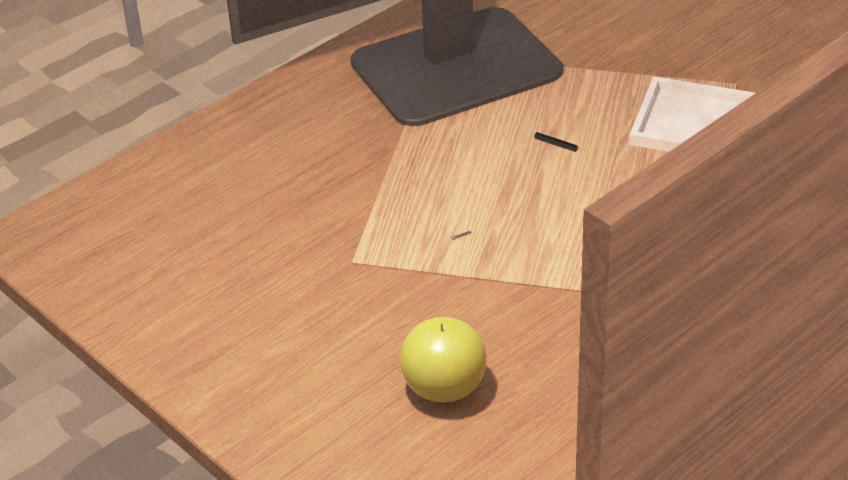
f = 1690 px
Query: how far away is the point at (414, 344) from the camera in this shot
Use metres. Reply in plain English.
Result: The camera is 1.59 m from the point at (414, 344).
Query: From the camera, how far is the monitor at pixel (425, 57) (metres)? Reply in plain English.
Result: 2.04 m from the camera.
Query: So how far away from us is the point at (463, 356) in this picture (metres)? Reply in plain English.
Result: Approximately 1.58 m.
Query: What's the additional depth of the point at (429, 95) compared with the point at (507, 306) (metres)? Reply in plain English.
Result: That's about 0.26 m.
